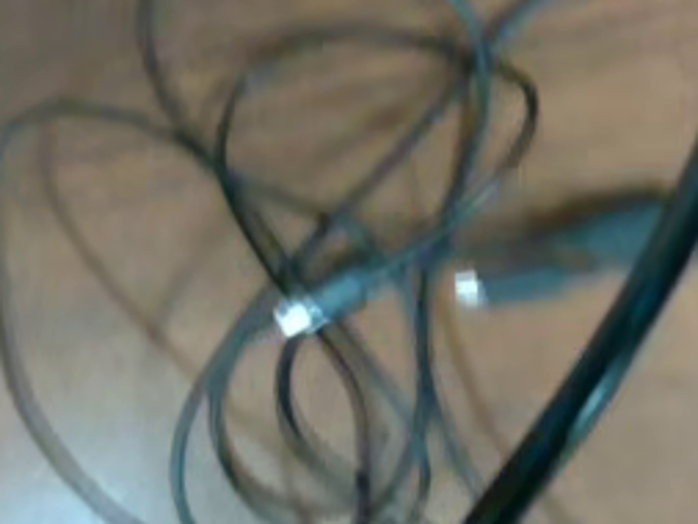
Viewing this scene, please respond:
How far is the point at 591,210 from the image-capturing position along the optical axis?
10.18 inches

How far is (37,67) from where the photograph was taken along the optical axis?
0.317 m

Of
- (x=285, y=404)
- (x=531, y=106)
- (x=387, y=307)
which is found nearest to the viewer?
(x=531, y=106)

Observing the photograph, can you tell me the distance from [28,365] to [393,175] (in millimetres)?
164

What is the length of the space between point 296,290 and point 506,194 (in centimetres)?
7.7

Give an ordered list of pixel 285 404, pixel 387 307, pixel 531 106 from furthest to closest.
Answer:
pixel 285 404, pixel 387 307, pixel 531 106

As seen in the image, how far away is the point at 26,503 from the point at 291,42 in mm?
213

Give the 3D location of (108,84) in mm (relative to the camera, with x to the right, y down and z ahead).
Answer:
(-79, -58, 308)

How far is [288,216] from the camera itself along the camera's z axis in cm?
29.4

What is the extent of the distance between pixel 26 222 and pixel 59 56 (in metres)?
0.060

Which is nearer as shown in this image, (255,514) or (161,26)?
(161,26)

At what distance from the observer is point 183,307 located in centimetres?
31.5

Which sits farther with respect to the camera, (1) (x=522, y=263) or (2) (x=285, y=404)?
(2) (x=285, y=404)

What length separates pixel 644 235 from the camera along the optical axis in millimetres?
254

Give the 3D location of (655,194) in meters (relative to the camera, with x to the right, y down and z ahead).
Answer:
(0.087, -0.019, 0.251)

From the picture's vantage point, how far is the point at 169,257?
313 mm

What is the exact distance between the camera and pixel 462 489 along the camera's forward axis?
289 mm

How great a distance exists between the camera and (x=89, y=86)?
31.1 centimetres

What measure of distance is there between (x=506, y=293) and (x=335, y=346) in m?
0.061

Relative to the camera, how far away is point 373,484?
301 millimetres

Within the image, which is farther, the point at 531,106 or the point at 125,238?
the point at 125,238

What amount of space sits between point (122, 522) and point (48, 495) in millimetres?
34

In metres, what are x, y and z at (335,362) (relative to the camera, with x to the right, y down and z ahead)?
(-0.004, 0.034, 0.298)
